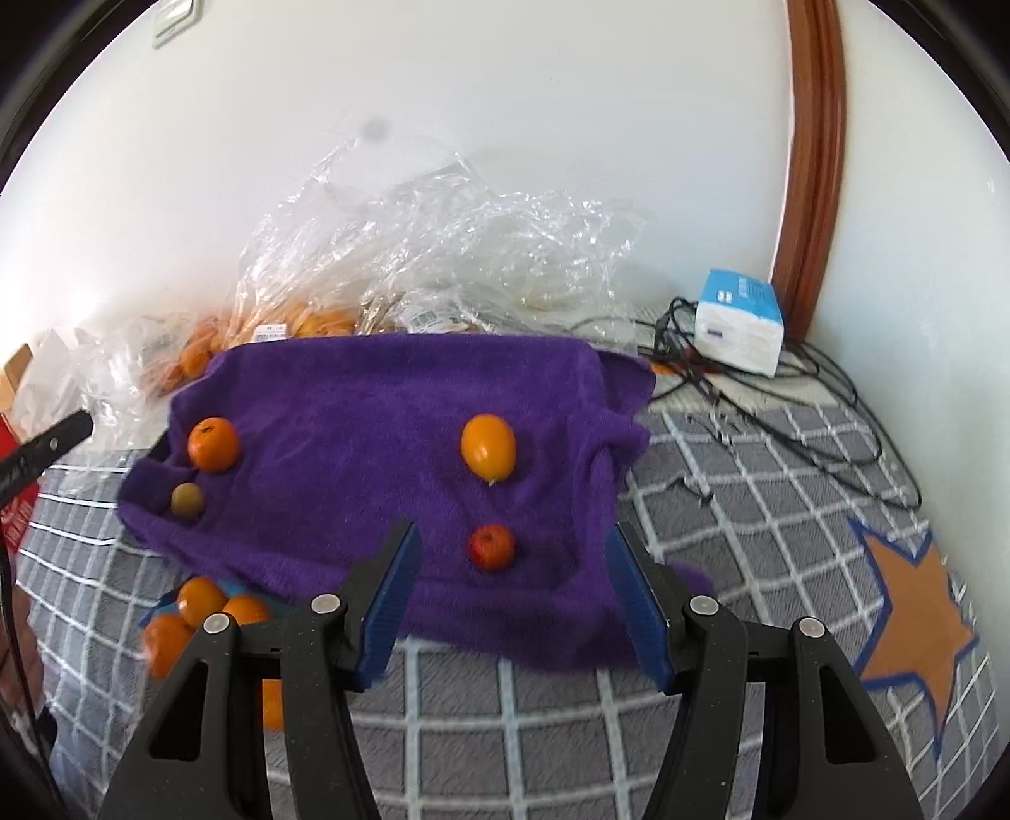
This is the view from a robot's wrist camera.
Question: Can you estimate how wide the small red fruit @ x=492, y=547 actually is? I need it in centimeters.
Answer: I'd estimate 2.2 centimeters.

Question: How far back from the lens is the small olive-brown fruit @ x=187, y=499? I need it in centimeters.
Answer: That's 18.7 centimeters.

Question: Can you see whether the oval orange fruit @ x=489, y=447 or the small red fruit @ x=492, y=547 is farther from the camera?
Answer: The oval orange fruit sits farther back.

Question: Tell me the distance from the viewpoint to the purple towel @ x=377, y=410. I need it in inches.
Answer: Estimated at 10.9 inches.

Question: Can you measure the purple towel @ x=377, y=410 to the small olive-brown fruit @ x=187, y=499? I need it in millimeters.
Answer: Roughly 158 millimeters in a straight line.

